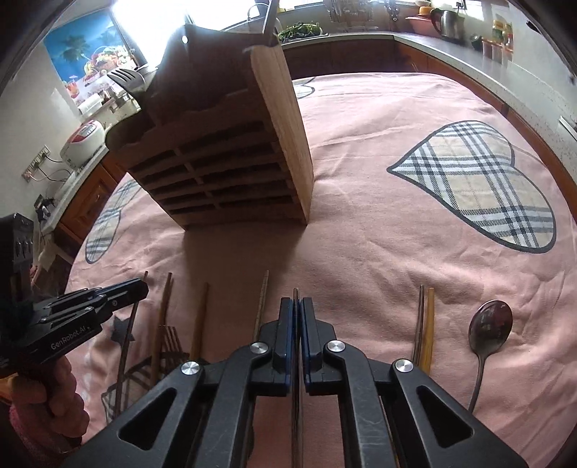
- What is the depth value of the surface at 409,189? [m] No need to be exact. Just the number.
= 0.17
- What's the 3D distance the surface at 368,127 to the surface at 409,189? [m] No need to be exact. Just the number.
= 0.12
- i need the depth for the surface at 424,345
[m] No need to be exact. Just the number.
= 0.11
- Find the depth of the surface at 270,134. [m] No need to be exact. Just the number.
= 0.12
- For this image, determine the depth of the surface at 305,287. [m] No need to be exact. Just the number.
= 0.15
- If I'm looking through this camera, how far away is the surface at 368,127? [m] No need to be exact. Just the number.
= 0.24
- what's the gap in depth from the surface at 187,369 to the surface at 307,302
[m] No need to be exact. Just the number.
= 0.05
